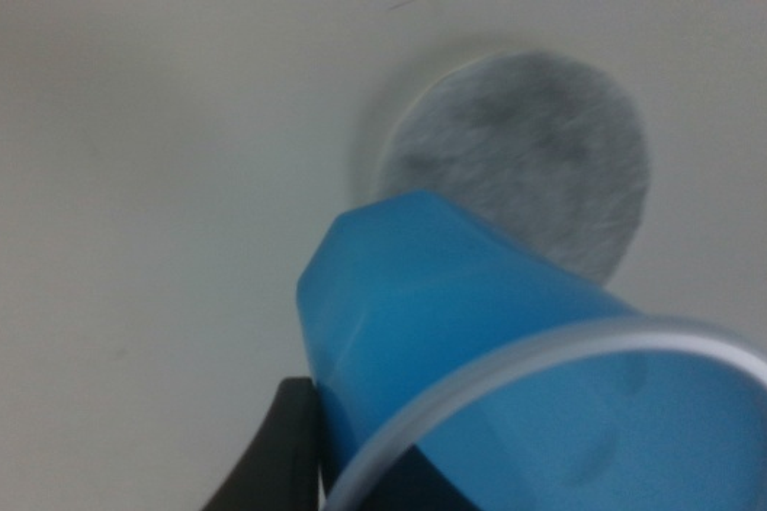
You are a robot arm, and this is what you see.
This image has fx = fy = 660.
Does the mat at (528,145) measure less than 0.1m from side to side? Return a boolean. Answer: true
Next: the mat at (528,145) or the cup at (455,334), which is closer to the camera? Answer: the cup
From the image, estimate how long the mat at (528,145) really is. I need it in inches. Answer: 3.5in
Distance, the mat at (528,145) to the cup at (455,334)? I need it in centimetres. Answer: 9.3cm
